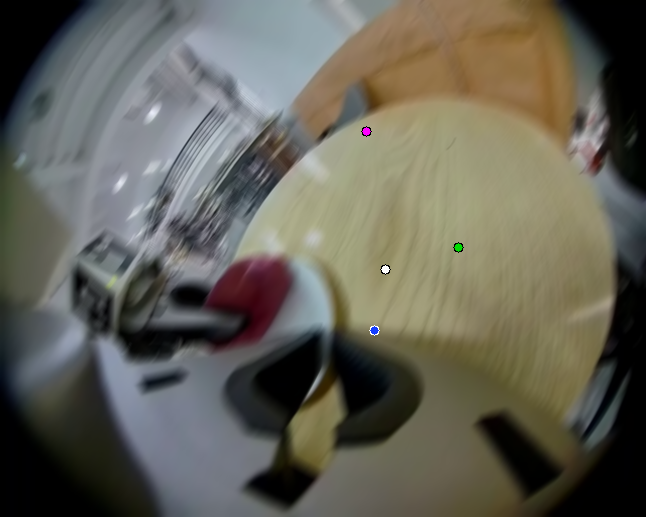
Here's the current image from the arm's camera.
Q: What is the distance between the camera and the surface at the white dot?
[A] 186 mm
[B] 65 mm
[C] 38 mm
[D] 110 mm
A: [D]
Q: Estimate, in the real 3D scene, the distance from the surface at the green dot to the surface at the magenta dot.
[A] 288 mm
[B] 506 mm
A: [A]
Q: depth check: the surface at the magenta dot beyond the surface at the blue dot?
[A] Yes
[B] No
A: [A]
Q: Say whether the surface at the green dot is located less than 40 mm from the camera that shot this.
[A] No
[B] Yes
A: [A]
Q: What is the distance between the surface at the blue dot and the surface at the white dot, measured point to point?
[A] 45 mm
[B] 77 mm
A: [A]
